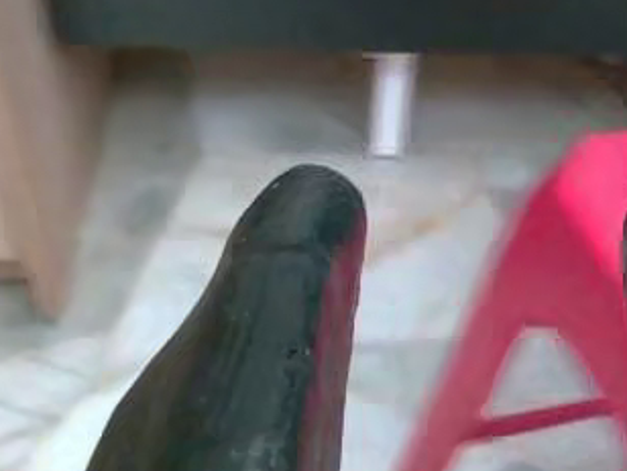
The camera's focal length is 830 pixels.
Farther one, the surface at (x=33, y=221) or the surface at (x=422, y=233)?
Answer:
The surface at (x=422, y=233)
how much further is the surface at (x=424, y=192) than the surface at (x=487, y=400) from the cam
Answer:
Roughly 20.3 in
What's the z-distance of the surface at (x=82, y=211) from the camera?
Answer:
Roughly 36.6 in
